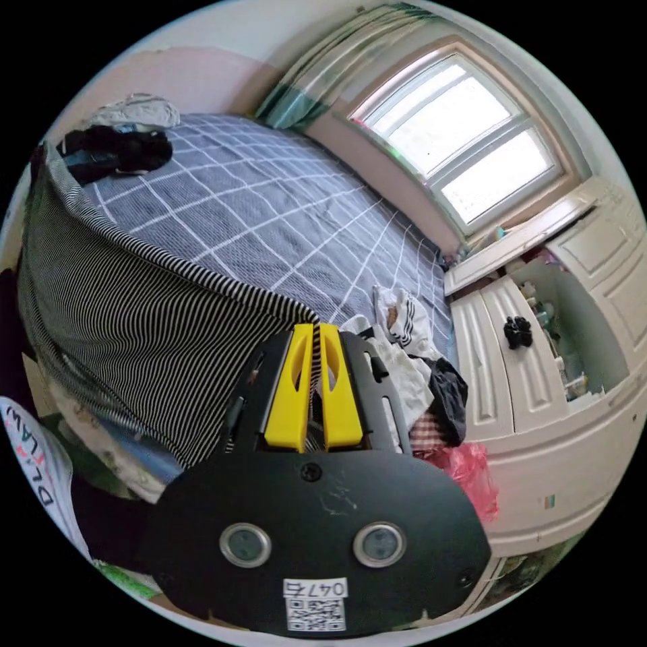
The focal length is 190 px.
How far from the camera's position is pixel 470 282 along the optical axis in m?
0.93

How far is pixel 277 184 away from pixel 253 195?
0.16m

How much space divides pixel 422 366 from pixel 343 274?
0.36 m

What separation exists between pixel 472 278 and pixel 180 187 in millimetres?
1434

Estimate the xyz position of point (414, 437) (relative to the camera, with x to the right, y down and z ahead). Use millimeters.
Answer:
(232, 283, 409)

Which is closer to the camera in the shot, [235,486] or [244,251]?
[235,486]

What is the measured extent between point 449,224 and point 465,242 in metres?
0.20

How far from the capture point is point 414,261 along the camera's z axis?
1.10 m

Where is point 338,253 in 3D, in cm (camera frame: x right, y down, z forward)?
(4.6, -25.6, 62.6)

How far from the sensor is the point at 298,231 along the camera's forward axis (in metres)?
0.55

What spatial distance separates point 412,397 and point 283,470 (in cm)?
39.7

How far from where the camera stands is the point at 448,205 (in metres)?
1.15

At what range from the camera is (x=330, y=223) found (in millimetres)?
684

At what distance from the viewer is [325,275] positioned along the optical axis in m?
0.54

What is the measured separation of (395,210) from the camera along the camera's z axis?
1263mm

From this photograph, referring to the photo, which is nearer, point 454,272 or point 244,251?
point 244,251

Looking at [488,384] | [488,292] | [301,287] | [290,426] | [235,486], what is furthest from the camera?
[488,292]

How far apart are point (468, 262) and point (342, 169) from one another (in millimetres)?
1147

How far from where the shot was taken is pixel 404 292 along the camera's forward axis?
0.59 metres

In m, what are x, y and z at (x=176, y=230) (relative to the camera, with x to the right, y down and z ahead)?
(-0.334, -0.218, 0.312)

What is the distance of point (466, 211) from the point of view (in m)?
1.18

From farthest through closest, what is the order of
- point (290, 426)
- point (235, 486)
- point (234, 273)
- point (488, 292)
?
point (488, 292), point (234, 273), point (290, 426), point (235, 486)

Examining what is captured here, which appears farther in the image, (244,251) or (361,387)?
(244,251)
